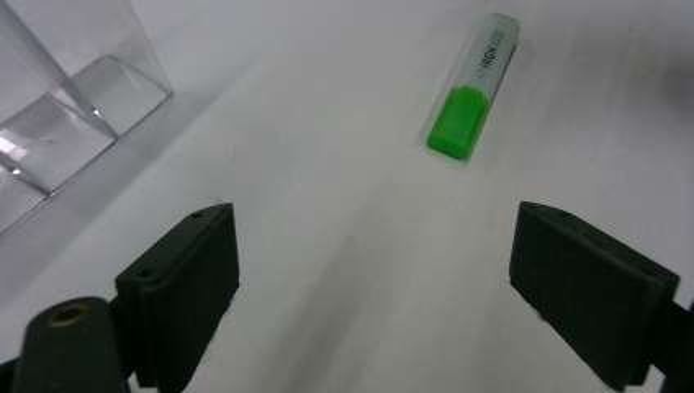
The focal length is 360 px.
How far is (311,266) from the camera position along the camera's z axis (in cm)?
16.6

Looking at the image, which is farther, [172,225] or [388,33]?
[388,33]

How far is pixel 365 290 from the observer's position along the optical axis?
0.162 metres

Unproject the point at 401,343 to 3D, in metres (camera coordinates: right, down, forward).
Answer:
(0.024, 0.063, 0.152)

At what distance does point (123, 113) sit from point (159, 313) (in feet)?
0.526

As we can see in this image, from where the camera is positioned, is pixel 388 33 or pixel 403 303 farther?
pixel 388 33

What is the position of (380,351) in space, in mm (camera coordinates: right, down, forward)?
(15, 66, 150)

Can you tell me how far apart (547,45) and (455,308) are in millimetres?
205

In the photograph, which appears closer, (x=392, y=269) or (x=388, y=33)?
(x=392, y=269)

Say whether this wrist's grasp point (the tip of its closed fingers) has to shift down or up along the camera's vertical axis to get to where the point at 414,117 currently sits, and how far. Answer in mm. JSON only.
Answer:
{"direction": "up", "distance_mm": 54}

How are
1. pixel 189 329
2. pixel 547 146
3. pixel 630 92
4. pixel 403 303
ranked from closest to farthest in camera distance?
1. pixel 189 329
2. pixel 403 303
3. pixel 547 146
4. pixel 630 92

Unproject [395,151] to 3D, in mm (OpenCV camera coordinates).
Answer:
(28, -25, 199)

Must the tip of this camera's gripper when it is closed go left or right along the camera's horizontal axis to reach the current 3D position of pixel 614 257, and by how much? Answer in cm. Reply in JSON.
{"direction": "right", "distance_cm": 3.3}

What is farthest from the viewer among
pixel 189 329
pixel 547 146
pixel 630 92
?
pixel 630 92

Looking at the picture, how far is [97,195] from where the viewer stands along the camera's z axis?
0.175 metres

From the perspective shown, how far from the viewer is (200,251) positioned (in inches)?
2.94

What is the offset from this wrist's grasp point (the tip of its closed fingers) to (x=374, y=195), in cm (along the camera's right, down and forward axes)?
(0.4, -0.7, 7.3)

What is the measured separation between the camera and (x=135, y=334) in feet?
0.205

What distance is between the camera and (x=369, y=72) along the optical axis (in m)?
0.227

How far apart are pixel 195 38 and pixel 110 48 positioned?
3.23 inches

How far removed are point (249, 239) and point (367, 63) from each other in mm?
138

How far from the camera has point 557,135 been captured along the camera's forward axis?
0.212 m

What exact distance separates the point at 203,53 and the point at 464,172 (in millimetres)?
178

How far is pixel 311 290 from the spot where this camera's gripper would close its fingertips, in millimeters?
65

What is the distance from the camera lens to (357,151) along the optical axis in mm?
198

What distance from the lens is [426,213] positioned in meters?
0.182

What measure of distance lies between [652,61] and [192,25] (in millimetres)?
322
